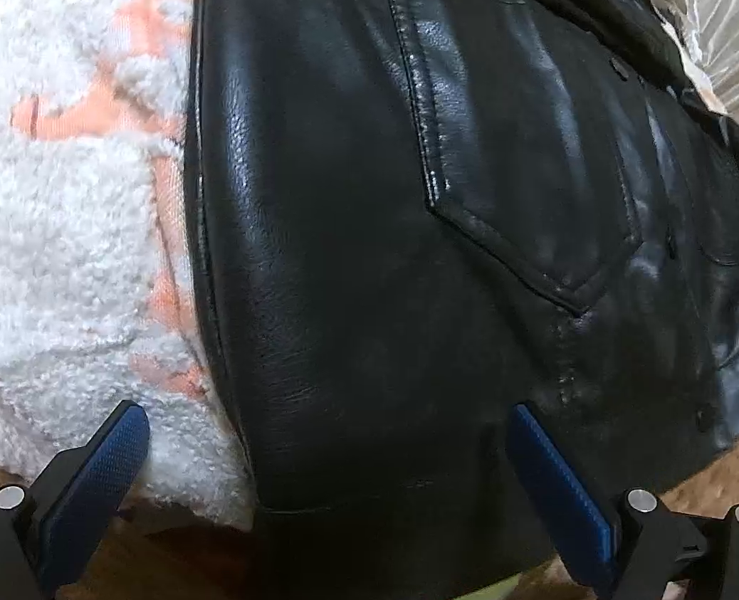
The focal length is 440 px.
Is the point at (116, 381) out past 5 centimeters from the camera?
yes
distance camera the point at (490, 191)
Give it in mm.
The camera is 121 millimeters from the point at (490, 191).
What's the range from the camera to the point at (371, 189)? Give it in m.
Its depth is about 0.103 meters.
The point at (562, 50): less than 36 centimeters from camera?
yes
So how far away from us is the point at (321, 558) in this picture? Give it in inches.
That's 3.4 inches.
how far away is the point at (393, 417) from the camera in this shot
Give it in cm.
Estimated at 9.6 centimeters.
